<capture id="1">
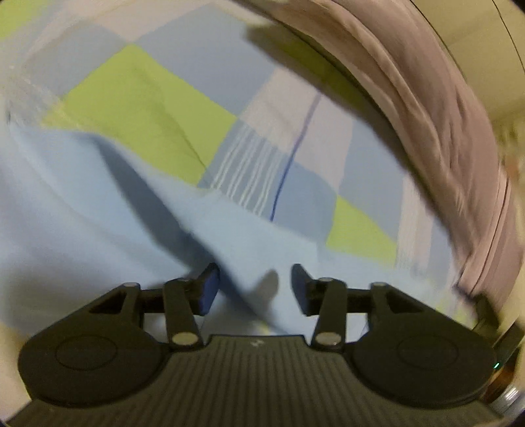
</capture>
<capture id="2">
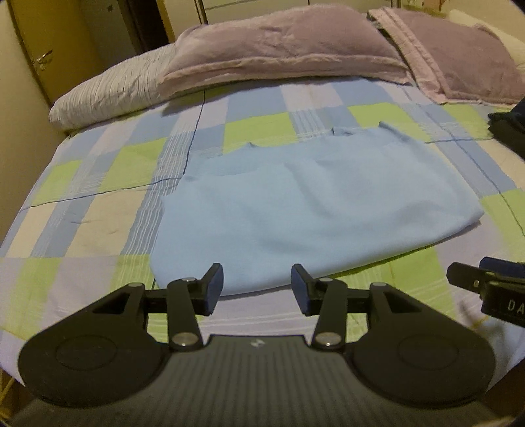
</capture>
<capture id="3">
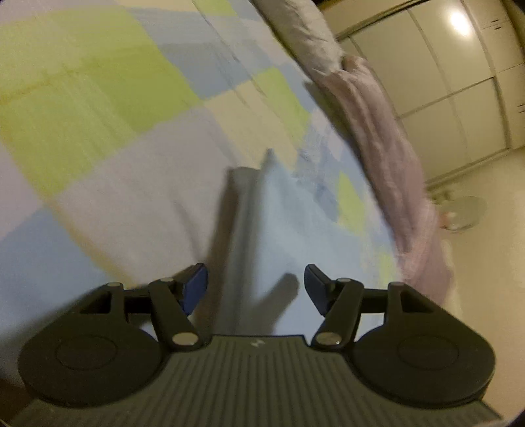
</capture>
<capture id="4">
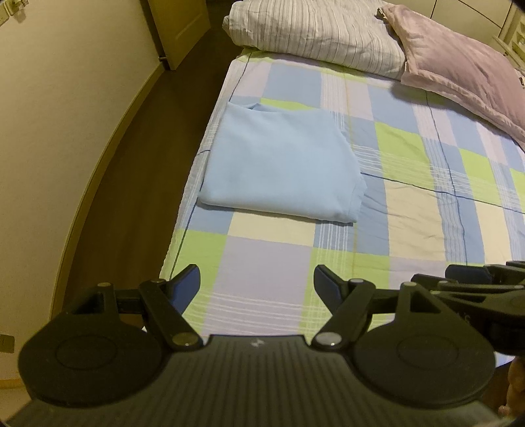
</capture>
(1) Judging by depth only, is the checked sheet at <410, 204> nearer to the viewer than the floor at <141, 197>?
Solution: Yep
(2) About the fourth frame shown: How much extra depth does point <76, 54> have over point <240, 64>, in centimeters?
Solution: 17.7
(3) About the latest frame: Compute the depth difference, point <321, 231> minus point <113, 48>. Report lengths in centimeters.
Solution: -63.2
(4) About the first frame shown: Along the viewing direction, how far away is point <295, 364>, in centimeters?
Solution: 5.5
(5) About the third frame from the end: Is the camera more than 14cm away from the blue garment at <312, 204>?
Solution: Yep
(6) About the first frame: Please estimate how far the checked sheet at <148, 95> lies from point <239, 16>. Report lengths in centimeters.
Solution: 20.6
